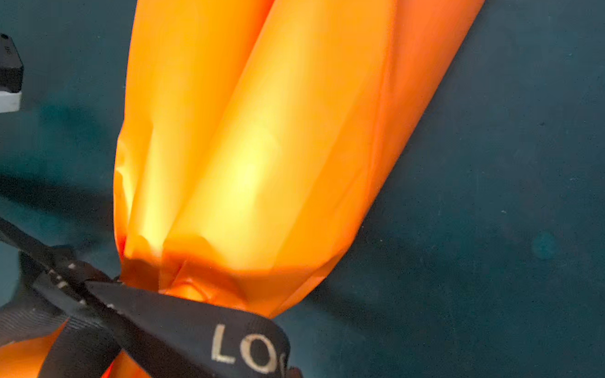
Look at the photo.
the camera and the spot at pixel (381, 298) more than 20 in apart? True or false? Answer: false
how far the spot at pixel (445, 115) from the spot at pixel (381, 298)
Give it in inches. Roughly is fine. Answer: 5 in
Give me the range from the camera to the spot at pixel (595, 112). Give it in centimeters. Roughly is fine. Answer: 22 cm
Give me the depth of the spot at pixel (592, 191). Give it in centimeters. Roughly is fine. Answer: 20 cm
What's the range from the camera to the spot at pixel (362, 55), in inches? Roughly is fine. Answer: 4 in
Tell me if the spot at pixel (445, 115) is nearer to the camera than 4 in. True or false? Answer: false
